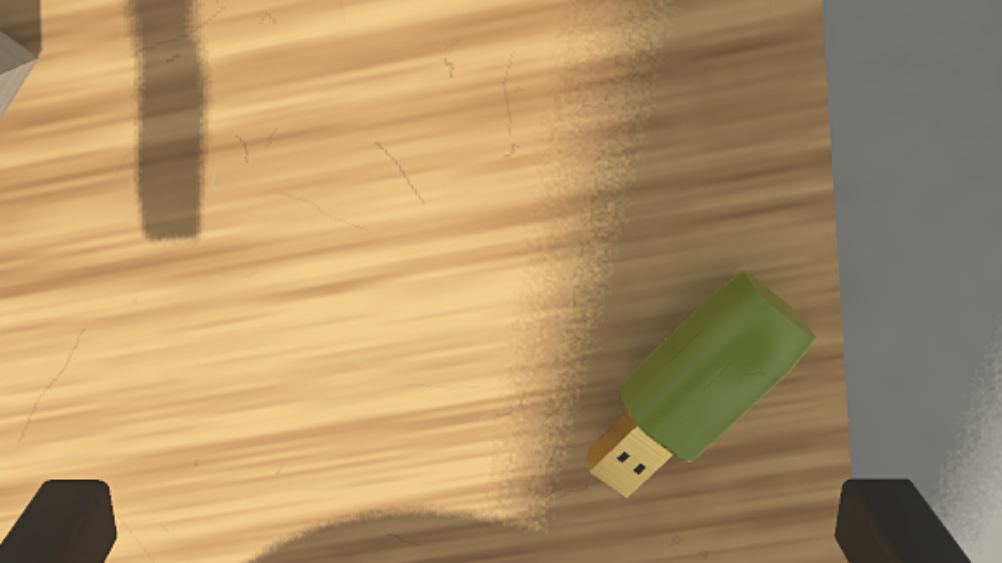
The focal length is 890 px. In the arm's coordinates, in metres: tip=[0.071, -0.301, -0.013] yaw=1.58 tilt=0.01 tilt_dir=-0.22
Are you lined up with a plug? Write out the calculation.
Plug: pixel (700, 381)
Where the gripper would land: (470, 372)
Error right in the image ≈ 0.034 m
Error up in the image ≈ 0.006 m
Image right, in the arm's axes = (cos(yaw), sin(yaw)) = (cos(1.58), sin(1.58)) = (-0.009, 1.000)
Image up, in the arm's axes = (-sin(yaw), cos(yaw)) = (-1.000, -0.009)
Move = error right × image right + error up × image up = 0.034 × (-0.009, 1.000) + 0.006 × (-1.000, -0.009) = (-0.006, 0.034) m
New position = tip + move = (0.071, -0.301) + (-0.006, 0.034) = (0.065, -0.267) m
Length of the move = √((-0.006)² + 0.034²) = 0.035 m
Lined up (within 0.02 m)? 0.035 ≥ 0.02, so no
